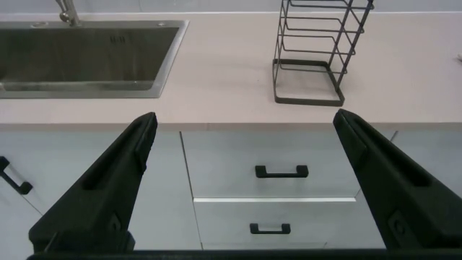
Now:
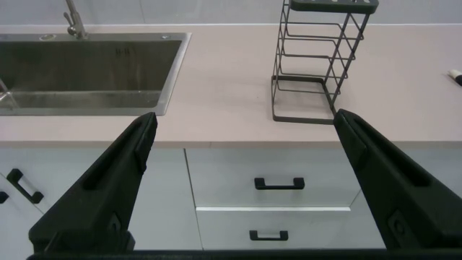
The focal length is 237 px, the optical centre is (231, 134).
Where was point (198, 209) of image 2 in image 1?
[196, 200]
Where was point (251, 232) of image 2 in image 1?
[252, 225]
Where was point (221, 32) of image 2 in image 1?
[219, 20]
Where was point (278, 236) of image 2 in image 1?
[280, 229]
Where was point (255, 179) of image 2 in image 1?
[256, 167]
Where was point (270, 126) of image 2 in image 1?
[271, 107]
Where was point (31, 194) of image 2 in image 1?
[19, 184]
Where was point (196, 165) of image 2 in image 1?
[194, 151]
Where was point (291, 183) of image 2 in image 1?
[294, 171]
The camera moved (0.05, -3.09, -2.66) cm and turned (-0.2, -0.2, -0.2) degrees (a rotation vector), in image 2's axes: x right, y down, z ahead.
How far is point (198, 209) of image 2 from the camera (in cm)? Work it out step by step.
In image 1: (196, 200)
Lens distortion: small
Corrected for the turn = (196, 200) rotated by (0.2, 0.2, 0.2) degrees = (197, 199)
Parallax in y = 199 - 209 = -10 px
Pixels from centre = 199 - 134 = 65 px
Depth = (focal length · move down - pixels from centre · move ahead) / parallax = (237 · (-3.09) - 65 · (-2.66)) / (-10) = (-732.33 - (-172.9)) / (-10) = -559.43 / (-10) = 55.9 cm
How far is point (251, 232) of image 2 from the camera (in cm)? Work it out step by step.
In image 1: (252, 225)
Lens distortion: small
Corrected for the turn = (252, 225) rotated by (0.2, 0.2, 0.2) degrees = (252, 224)
Parallax in y = 224 - 232 = -8 px, too small to triangulate
Estimated depth ≈ 62.8 cm
